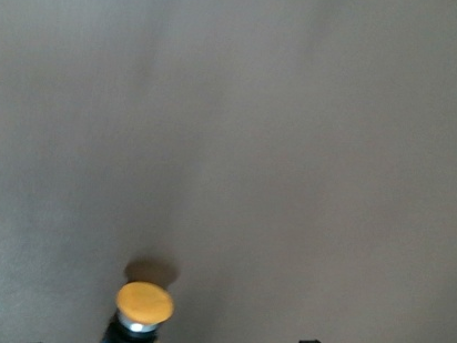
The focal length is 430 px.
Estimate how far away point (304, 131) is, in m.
0.288
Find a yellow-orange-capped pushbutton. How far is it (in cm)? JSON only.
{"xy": [145, 303], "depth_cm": 28.6}
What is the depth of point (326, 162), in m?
0.300
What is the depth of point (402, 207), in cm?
32.6
